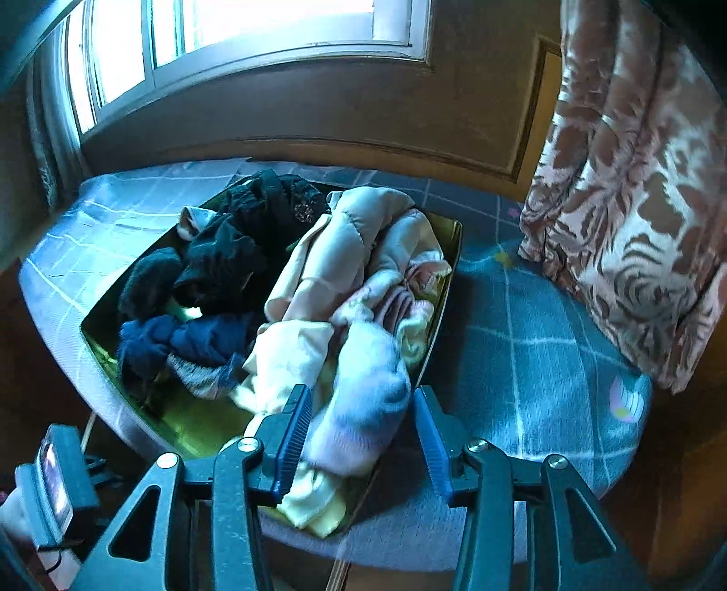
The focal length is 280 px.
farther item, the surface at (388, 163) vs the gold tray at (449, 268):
surface at (388, 163)
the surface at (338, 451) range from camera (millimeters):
128
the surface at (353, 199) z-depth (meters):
0.232
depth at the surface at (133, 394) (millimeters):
170
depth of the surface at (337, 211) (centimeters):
22.2
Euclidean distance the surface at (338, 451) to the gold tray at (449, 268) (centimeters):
17.7
